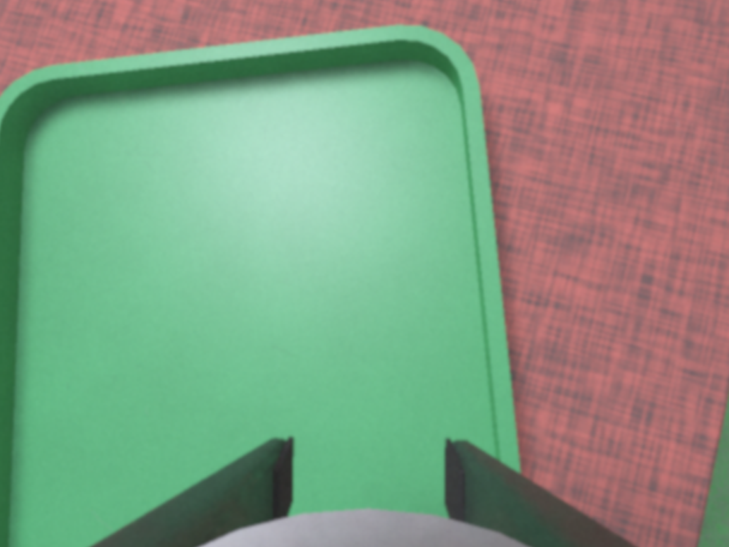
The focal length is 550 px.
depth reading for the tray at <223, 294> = 23.7cm
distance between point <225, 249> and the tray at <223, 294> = 1.9cm
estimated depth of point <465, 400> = 22.0cm
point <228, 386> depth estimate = 23.1cm
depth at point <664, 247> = 22.2cm
